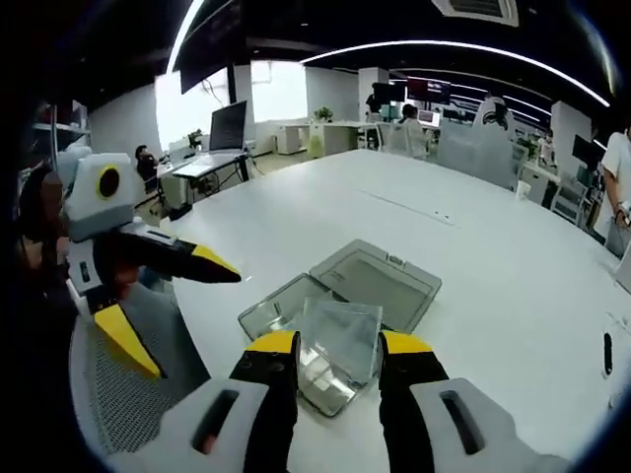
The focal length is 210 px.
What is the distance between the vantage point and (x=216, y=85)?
2999 millimetres

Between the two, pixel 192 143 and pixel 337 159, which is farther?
pixel 192 143

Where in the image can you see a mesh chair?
(128,404)

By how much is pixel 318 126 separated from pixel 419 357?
444.0 cm

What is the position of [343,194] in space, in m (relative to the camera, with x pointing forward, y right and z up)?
(0.631, 0.037, 0.142)

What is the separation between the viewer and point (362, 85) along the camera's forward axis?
4992mm

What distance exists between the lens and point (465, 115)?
3.697m

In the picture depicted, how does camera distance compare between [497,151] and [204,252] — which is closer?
[204,252]

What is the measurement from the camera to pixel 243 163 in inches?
37.46

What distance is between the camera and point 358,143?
4.414 meters

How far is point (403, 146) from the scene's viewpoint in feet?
6.493

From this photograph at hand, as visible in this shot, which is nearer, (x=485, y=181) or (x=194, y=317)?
(x=194, y=317)

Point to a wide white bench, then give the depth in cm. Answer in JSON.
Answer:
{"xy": [473, 246], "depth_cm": 39.4}

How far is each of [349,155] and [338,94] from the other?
5605mm

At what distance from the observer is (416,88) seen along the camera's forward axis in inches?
86.37

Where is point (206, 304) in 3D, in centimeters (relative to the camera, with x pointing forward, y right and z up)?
(29.4, -21.1, -10.9)

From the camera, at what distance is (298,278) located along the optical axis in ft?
0.924

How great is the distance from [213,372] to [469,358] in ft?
1.113

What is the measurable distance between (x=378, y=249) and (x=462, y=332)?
191mm

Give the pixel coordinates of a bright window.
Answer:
(277, 91)
